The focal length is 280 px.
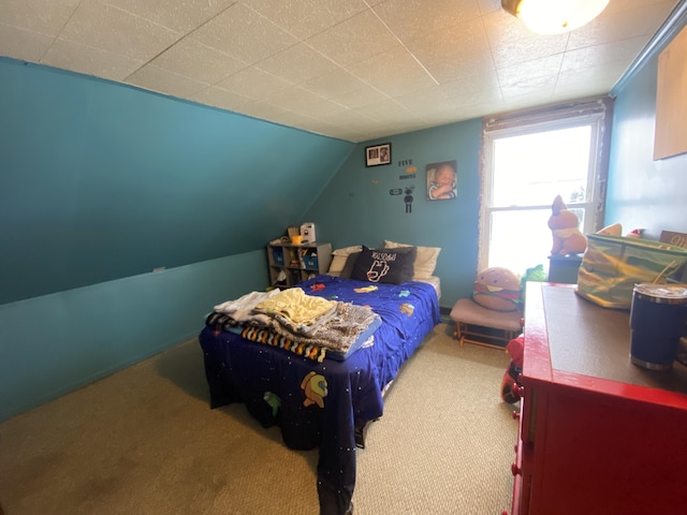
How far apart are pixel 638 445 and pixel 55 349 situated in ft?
11.1

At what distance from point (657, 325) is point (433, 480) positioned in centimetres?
127

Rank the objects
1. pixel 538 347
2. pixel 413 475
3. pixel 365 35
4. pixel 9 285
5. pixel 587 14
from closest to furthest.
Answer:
pixel 538 347 < pixel 587 14 < pixel 365 35 < pixel 413 475 < pixel 9 285

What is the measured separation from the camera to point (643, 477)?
0.60 m

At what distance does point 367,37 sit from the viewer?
4.04 feet

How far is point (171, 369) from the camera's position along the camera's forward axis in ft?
8.39

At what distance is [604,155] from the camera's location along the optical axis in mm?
2238

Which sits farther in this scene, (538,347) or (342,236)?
(342,236)

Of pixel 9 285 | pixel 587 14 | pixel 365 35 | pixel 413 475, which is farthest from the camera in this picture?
pixel 9 285

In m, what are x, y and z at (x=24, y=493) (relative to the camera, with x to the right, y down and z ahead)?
(-1.68, 1.24, 1.48)

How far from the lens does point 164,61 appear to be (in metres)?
1.31

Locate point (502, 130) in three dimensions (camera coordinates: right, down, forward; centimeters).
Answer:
(148, -118, 261)

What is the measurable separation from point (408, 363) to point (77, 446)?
2342 mm

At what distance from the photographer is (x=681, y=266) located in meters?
0.91

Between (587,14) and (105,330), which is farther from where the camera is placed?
(105,330)

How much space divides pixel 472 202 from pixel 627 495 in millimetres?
2542

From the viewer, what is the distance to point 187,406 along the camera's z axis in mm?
2051

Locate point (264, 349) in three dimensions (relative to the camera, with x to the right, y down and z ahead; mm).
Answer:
(-463, 539, 1653)

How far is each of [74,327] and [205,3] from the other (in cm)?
267

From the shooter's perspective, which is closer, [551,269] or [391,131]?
[551,269]

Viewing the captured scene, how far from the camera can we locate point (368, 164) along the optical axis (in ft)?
10.8

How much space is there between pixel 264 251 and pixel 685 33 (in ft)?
12.7

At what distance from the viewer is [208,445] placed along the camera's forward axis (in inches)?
67.0
